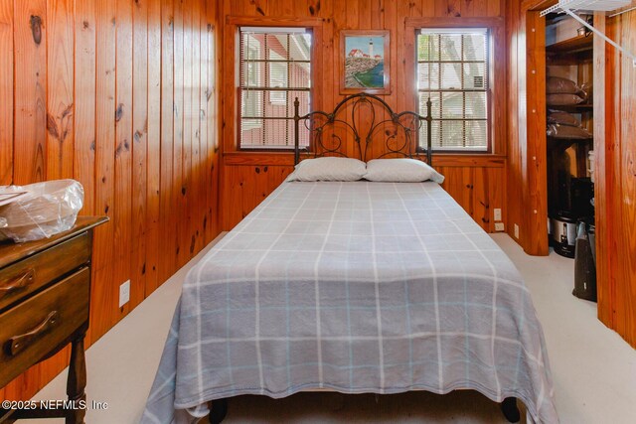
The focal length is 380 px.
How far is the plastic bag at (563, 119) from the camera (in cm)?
309.2
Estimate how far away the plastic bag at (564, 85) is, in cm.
309.8
